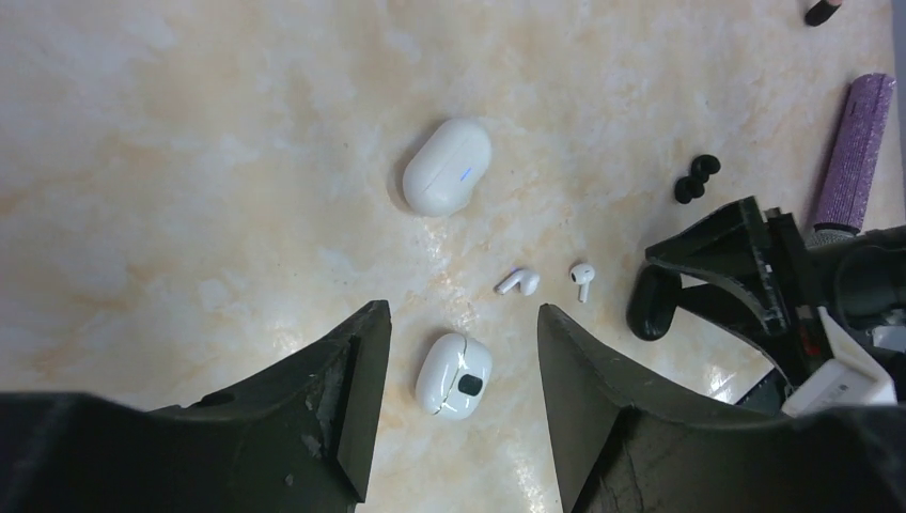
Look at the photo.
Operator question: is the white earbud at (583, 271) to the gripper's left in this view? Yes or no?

no

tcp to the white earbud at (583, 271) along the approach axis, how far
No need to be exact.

14 centimeters

